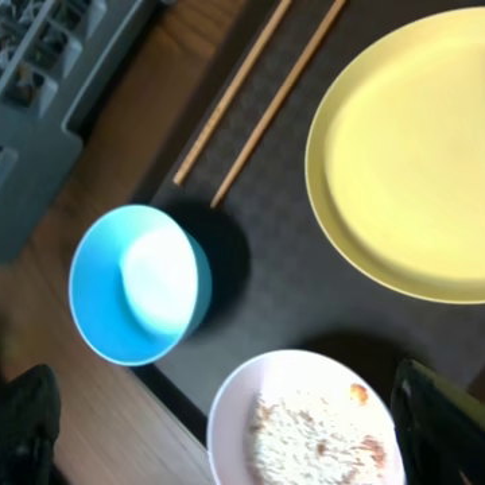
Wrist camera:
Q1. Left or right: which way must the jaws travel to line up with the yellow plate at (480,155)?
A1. right

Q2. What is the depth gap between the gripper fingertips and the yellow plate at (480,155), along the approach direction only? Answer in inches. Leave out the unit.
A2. 8.0

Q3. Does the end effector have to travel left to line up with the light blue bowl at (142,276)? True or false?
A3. True.

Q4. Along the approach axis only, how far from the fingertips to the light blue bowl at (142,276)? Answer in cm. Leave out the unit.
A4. 25.8

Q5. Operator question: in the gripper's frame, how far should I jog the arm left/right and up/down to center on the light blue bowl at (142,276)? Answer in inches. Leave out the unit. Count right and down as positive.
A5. -2.6, 4.5

